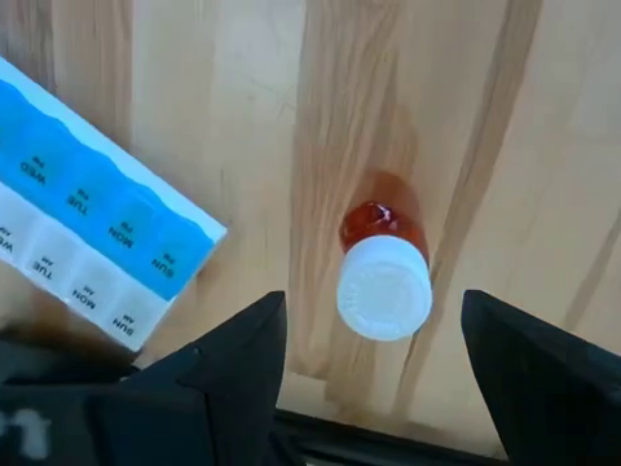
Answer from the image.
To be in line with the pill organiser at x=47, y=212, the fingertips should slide 6.4 in to the left.
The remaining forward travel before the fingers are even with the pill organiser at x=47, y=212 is 4.3 in.
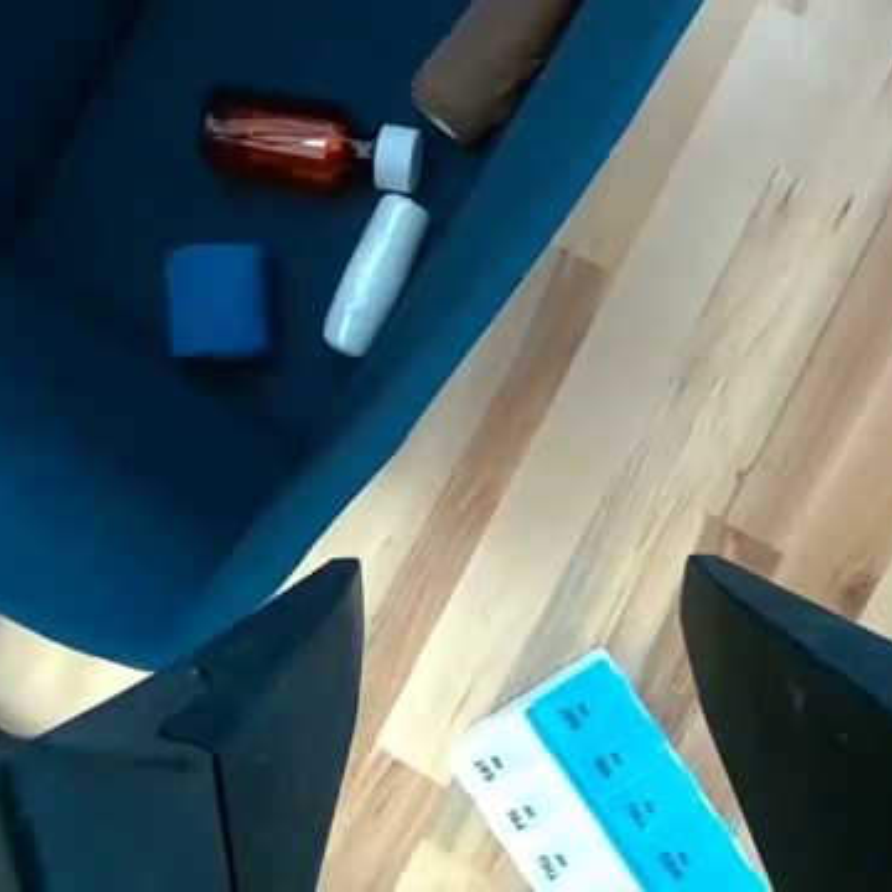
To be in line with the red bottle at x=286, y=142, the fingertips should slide 3.7 in to the left.
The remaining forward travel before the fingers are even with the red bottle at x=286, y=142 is 12.7 in.
